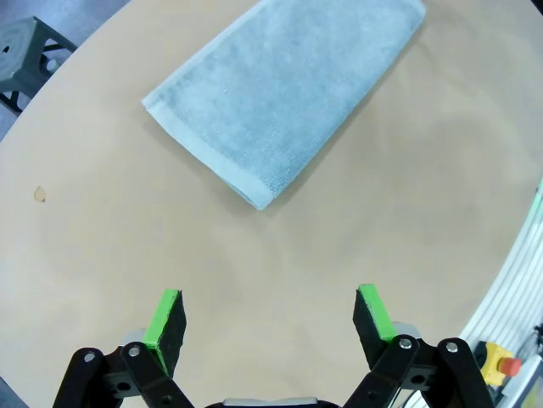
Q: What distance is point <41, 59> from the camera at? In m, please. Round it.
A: 0.98 m
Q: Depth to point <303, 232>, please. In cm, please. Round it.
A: 31 cm
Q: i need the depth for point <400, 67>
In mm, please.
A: 330 mm
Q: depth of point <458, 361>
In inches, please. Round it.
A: 3 in
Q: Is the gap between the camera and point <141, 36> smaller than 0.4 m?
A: yes
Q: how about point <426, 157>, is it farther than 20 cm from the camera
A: yes
